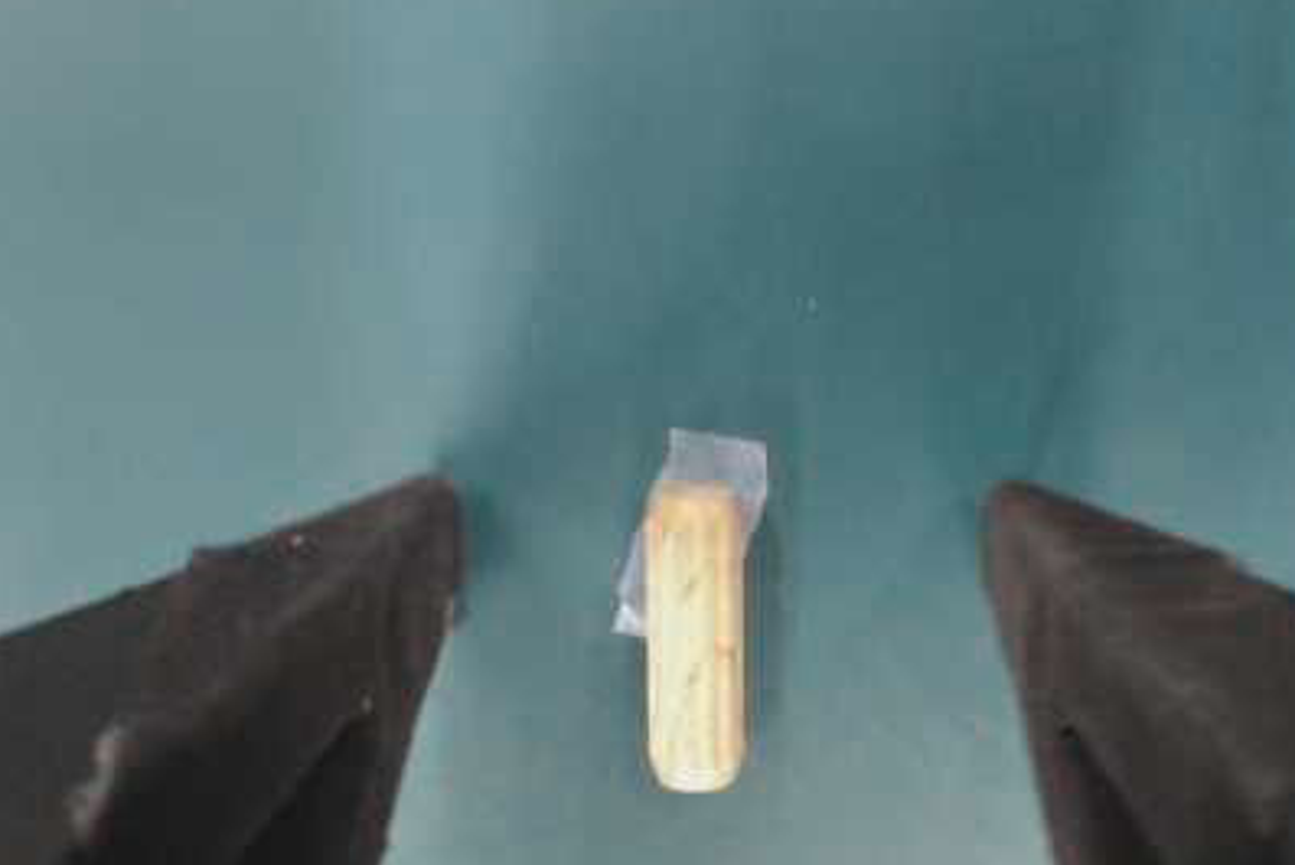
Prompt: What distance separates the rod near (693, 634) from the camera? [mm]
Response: 178

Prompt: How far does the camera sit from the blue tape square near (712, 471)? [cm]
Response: 18.0

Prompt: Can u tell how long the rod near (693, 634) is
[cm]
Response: 2.6

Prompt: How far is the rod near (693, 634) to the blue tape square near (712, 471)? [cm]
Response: 1.4

